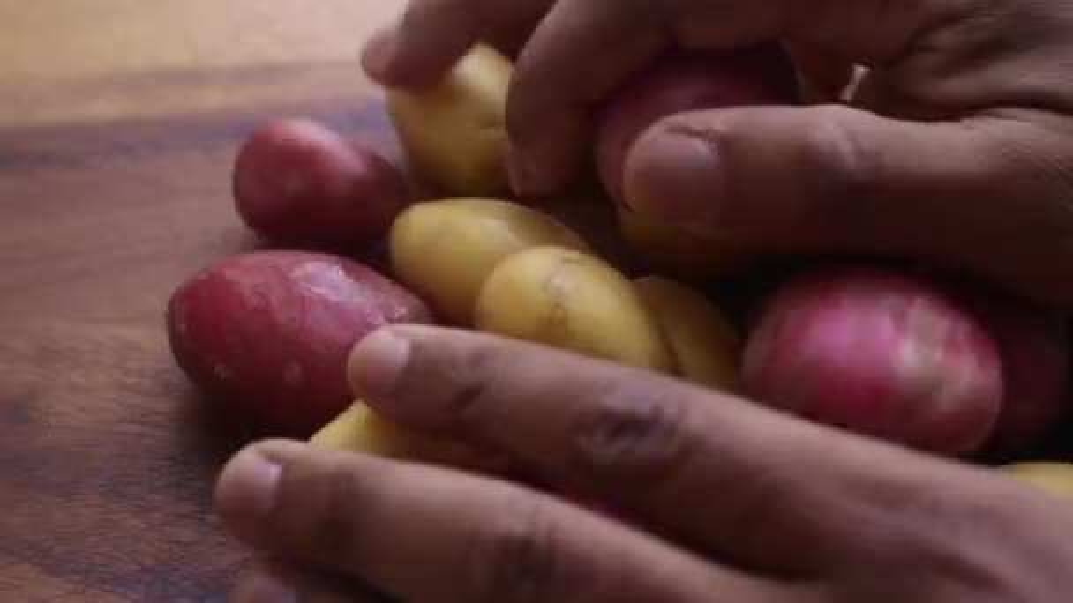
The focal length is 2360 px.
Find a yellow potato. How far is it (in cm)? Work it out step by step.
Position in the image: (570, 307)
Edges: (487, 279), (669, 351)
Apparent size = √((669 - 487)² + (351 - 279)²) = 196 px
Real size ≈ 3.3 cm
Depth = focal length × real size / apparent size = 2360 × 3.3 / 196 = 39.7 cm
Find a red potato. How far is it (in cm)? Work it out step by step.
Position in the image: (281, 334)
Edges: (175, 358), (422, 302)
Apparent size = √((422 - 175)² + (358 - 302)²) = 253 px
Real size ≈ 4.5 cm
Depth = focal length × real size / apparent size = 2360 × 4.5 / 253 = 42.0 cm
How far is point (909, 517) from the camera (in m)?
0.356
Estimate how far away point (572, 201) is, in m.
0.456
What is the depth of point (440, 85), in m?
0.462
